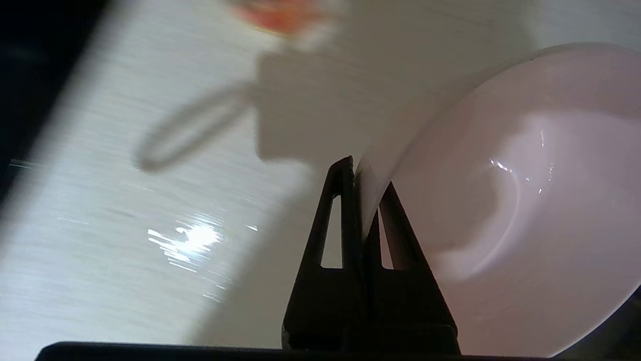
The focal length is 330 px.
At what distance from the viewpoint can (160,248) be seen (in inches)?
7.86

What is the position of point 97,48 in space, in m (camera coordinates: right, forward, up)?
(-0.119, 0.173, 0.074)

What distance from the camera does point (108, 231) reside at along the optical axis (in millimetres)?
193

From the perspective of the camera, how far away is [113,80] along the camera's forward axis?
17.7 centimetres

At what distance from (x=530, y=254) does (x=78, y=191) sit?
247 mm

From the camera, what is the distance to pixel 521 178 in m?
0.160

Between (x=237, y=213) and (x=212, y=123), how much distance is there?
0.056 metres

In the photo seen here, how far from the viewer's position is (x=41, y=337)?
199mm

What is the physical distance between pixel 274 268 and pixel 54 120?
150 millimetres

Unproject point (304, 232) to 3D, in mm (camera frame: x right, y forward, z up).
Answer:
(-11, 213, -29)

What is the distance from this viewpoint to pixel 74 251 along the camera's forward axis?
0.629ft

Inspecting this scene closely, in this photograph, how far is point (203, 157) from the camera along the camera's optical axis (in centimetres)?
19.3

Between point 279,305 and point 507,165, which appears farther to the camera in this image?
point 279,305

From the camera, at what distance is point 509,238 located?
0.166m

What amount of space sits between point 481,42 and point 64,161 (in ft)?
0.848

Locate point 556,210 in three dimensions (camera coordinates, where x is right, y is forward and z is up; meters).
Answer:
(0.116, 0.159, -0.012)

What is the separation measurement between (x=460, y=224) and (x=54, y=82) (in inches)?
8.89

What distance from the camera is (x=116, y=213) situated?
7.54 inches

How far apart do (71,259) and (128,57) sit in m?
0.122
